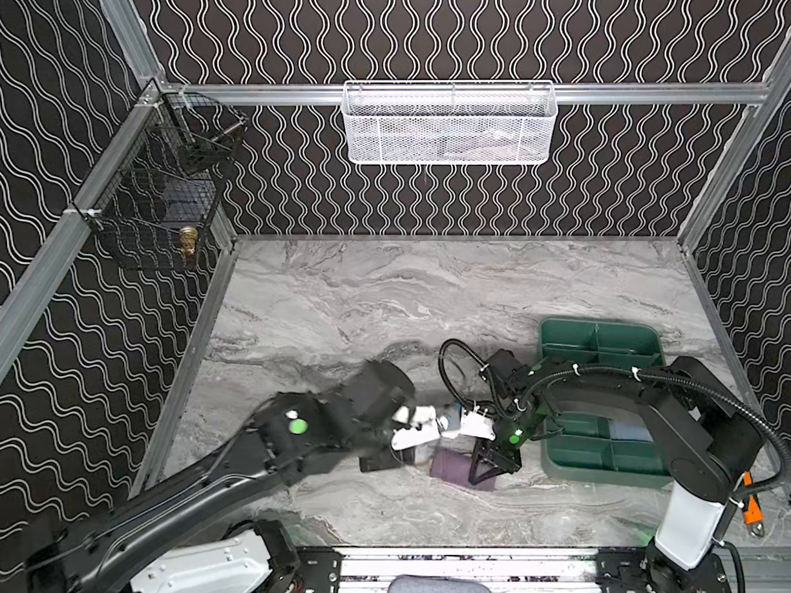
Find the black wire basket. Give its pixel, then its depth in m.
(157, 197), 0.950 m
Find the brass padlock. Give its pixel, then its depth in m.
(187, 232), 0.835 m
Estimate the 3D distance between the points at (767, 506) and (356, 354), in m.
0.797
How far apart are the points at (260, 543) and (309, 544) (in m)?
0.173
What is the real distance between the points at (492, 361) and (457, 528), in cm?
28.9
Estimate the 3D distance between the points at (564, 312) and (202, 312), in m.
0.847
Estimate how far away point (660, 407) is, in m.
0.495
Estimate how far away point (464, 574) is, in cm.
77.2
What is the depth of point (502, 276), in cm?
115.7
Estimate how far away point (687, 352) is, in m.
1.025
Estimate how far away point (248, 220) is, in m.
1.234
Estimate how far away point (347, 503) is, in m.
0.838
